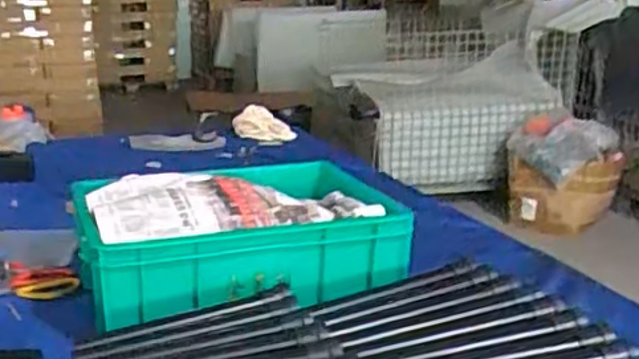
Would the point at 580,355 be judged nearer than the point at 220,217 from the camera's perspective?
Yes

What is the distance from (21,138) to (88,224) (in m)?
1.066

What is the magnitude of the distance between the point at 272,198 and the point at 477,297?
0.299 metres

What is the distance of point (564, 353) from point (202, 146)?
1246 millimetres

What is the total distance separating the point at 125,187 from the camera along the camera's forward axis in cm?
103.8

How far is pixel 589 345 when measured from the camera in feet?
2.460

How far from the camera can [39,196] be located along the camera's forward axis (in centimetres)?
140.8

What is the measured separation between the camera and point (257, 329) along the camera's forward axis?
78.1 centimetres

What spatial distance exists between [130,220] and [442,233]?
0.507m

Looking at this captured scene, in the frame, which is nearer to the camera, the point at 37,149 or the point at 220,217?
the point at 220,217

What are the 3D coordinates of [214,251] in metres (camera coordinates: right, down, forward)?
(-0.123, 0.083, 0.870)

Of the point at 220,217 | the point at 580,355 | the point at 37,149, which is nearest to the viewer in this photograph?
the point at 580,355

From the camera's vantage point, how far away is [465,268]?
0.916 meters

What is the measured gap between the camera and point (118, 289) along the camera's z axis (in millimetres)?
853

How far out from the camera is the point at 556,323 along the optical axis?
2.599 ft

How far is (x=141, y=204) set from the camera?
94.3 centimetres

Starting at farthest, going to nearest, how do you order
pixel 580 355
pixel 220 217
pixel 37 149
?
pixel 37 149, pixel 220 217, pixel 580 355

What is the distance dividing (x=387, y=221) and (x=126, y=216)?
318 mm

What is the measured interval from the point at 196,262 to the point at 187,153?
100.2cm

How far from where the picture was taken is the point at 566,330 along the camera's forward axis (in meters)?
0.778

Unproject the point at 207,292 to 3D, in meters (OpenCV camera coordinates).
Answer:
(-0.136, 0.136, 0.898)

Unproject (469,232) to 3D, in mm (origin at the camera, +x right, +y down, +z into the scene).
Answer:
(236, 87, 1248)

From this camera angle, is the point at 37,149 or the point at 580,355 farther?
the point at 37,149
